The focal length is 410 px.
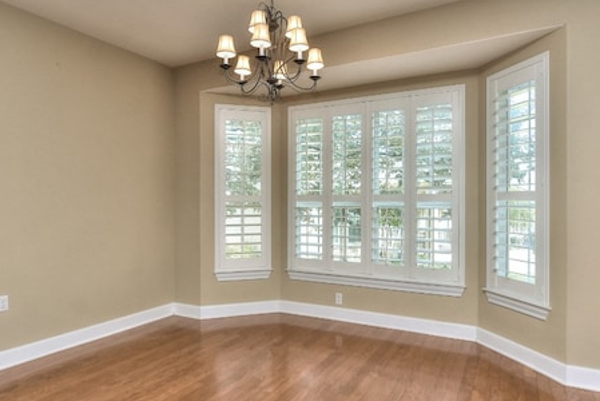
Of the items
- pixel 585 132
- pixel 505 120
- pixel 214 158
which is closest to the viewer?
pixel 585 132

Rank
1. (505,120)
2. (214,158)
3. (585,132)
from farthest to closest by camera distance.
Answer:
1. (214,158)
2. (505,120)
3. (585,132)

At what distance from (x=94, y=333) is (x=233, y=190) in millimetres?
1885

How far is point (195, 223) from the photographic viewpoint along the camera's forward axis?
443cm

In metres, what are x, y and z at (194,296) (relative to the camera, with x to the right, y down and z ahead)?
(-1.14, 1.03, 4.42)

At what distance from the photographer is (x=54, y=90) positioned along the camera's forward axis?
3.47m

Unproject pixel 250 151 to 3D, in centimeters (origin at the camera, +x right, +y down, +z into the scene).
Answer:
(-54, -53, 450)

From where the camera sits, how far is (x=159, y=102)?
14.6 feet

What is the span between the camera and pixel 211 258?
441cm

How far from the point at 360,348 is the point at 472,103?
2.33m

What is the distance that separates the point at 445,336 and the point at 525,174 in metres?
1.60

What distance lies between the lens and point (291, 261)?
4.49 meters

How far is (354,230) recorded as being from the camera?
163 inches

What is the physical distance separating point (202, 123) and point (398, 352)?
9.73 ft

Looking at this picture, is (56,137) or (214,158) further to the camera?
(214,158)

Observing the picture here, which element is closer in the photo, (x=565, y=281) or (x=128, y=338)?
(x=565, y=281)

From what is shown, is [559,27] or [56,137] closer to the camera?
[559,27]

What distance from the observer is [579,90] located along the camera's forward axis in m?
2.67

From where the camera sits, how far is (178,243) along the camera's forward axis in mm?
4565

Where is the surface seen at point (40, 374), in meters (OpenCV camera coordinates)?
(-1.87, 1.26, 2.97)

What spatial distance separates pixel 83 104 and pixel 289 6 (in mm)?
2035

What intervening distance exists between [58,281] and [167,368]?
1.28 metres

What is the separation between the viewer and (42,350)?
10.9 ft
